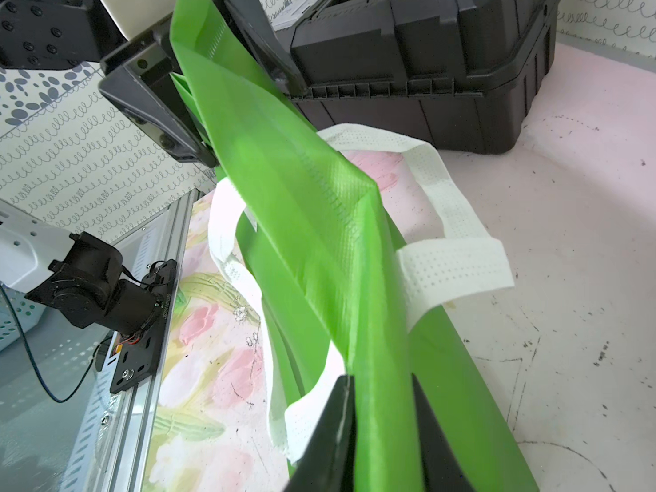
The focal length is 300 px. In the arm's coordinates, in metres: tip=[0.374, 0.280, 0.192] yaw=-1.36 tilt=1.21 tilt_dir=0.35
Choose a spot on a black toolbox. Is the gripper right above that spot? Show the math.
Black toolbox: pixel (428, 61)
Where the gripper would land: (461, 454)
Error right in the picture ≈ 0.042 m (measured in the arm's xy plane; from this camera angle, the point appears left of the landing spot)
Error up in the picture ≈ 0.297 m
Picture right, in the arm's axes = (cos(yaw), sin(yaw)) = (cos(-1.36), sin(-1.36)) = (0.209, -0.978)
Picture up, in the arm's axes = (-sin(yaw), cos(yaw)) = (0.978, 0.209)
Move = error right * picture right + error up * picture up = 0.042 * (0.209, -0.978) + 0.297 * (0.978, 0.209) = (0.299, 0.021) m
Goal = tip + move = (0.374, 0.280) + (0.299, 0.021) = (0.673, 0.301) m
Distance to move = sqrt(0.299^2 + 0.021^2) = 0.300 m
Lined up (within 0.02 m)? 0.300 >= 0.02, so no
